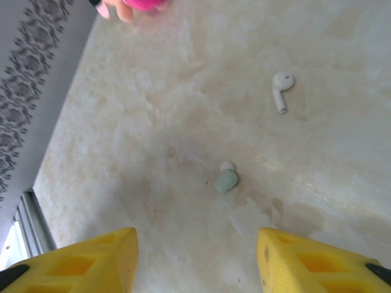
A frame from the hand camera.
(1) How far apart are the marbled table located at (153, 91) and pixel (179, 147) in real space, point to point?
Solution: 0.097 metres
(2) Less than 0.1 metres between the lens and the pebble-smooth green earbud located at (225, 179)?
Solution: no
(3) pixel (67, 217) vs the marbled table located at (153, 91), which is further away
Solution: pixel (67, 217)
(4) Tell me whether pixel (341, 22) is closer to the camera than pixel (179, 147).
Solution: yes
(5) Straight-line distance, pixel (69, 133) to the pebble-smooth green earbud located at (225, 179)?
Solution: 0.382 metres
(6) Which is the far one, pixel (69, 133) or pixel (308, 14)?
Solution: pixel (69, 133)
